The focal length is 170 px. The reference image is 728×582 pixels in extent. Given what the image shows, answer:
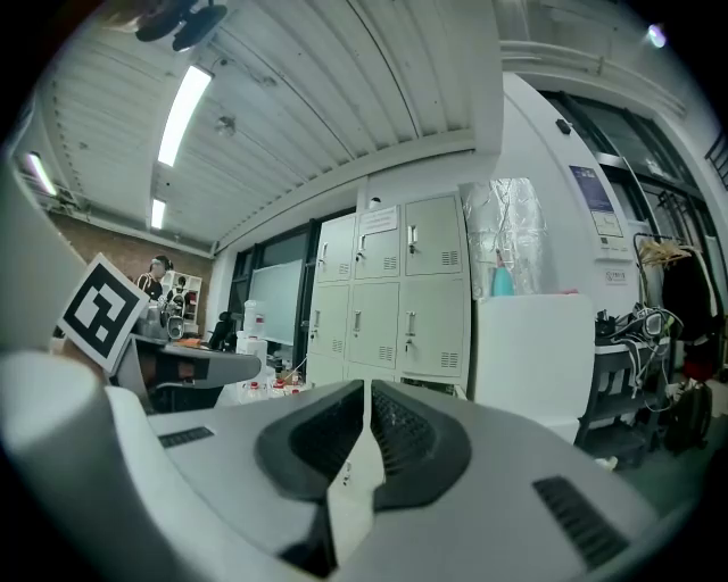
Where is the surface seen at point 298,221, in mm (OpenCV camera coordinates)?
(-960, -1018, 2211)

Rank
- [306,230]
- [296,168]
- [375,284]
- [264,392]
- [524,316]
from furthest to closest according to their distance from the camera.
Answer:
[306,230], [296,168], [264,392], [375,284], [524,316]

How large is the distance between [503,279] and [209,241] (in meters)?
4.958

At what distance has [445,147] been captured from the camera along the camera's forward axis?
45.69 inches

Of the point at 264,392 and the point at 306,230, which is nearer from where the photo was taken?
the point at 264,392

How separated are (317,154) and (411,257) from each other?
161.4 cm

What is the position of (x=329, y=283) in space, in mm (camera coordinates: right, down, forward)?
(-217, -57, 973)

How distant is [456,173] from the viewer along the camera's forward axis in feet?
3.772

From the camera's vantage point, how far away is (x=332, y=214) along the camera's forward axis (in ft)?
6.648

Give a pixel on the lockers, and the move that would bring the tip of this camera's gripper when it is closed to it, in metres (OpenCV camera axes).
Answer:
[393, 308], offset (0.125, 0.016, 0.669)

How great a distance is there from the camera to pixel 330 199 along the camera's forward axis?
5.872ft

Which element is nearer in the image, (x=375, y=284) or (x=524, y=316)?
(x=524, y=316)

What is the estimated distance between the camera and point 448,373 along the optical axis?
61.7 centimetres

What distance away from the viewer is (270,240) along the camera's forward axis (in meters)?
2.688

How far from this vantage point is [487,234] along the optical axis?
690mm

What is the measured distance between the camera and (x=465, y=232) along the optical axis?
26.74 inches

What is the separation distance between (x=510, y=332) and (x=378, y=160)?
5.787 feet

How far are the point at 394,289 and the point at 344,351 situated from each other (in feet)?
1.334
